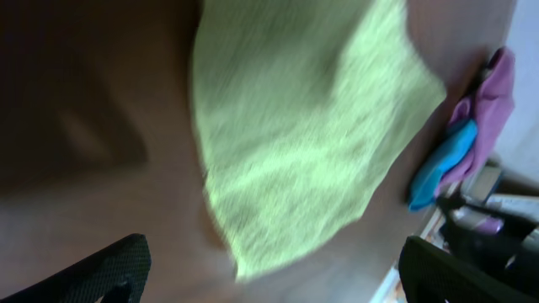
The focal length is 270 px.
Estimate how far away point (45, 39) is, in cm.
7.9
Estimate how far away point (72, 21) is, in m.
0.081
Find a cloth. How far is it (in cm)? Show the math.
Position in the image: (450, 152)
Opposite edges: (410, 210), (470, 119)
Apparent size = √((470 - 410)² + (210 - 119)²) = 109 px
Actual size ≈ 20.3 cm
Depth = focal length · actual size / apparent size = 270 · 20.3 / 109 = 50.3 cm
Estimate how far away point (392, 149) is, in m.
0.289
